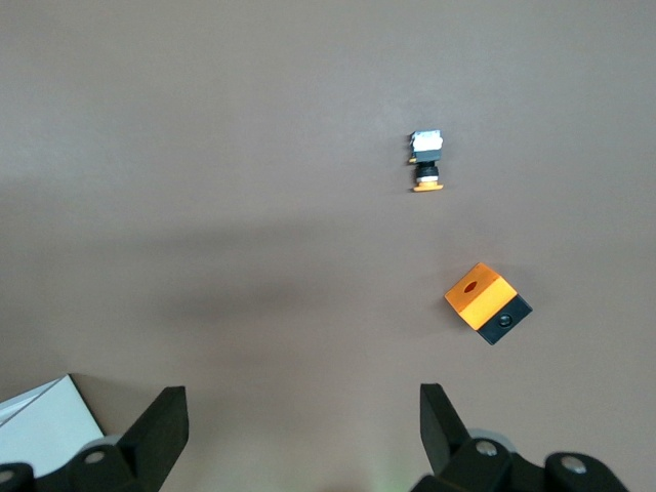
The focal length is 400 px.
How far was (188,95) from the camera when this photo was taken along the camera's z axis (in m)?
0.524

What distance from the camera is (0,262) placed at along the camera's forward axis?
0.578m

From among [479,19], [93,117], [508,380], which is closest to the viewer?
[479,19]

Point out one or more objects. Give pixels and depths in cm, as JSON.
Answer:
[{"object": "cube", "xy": [486, 303], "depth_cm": 50.2}, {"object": "button", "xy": [427, 168], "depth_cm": 51.4}]

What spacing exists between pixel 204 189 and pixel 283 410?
0.361m

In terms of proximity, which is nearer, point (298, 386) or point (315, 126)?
point (315, 126)

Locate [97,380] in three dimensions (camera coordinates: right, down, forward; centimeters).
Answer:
(-36.5, 20.9, 61.7)

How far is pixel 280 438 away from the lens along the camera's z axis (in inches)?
25.00

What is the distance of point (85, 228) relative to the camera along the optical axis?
1.855 ft

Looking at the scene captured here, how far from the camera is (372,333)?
592 millimetres

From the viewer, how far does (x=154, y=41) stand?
1.675 feet

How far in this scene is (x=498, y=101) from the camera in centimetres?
51.8

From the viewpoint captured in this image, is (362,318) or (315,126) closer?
(315,126)

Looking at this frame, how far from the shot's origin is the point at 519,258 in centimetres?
56.3

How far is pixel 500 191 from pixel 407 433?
39.9 cm

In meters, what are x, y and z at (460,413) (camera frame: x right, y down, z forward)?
(0.204, 0.261, 0.619)

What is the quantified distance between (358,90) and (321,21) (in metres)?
0.097

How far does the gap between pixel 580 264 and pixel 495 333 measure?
177mm
